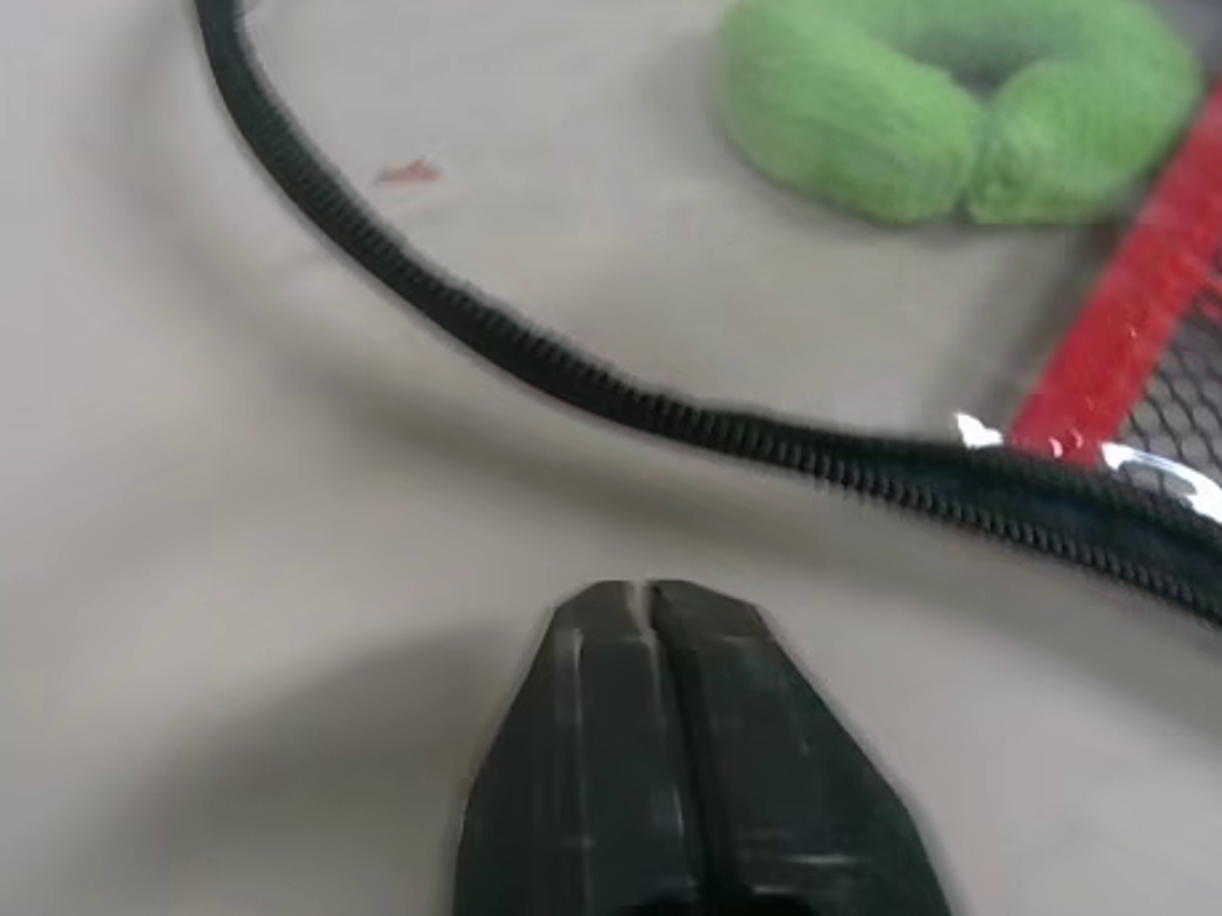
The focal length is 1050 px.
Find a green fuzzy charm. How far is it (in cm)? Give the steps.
Pixel: (863, 54)
Edge pixels: (725, 83), (1202, 83)
Size in pixels = 1202 − 725 = 477 px
Physical size ≈ 7.2 cm
Distance = focal length × physical size ÷ size in pixels = 1050 × 7.2 ÷ 477 = 15.8 cm
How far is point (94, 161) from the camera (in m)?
0.160
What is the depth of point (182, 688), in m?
0.115
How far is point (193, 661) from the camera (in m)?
0.117
